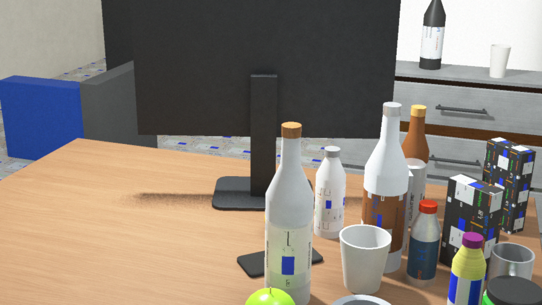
Depth of the bottle at (387, 185) from the viewer? 110 centimeters
Depth of the box at (511, 177) from the viewer? 127 centimeters
Depth of the monitor at (262, 75) from the viewer? 135 centimeters
Depth of the spot at pixel (238, 23) from the viewer? 133 centimeters
Depth of the spot at pixel (490, 183) from the viewer? 133 centimeters
Depth of the spot at pixel (335, 98) from the viewer? 138 centimeters
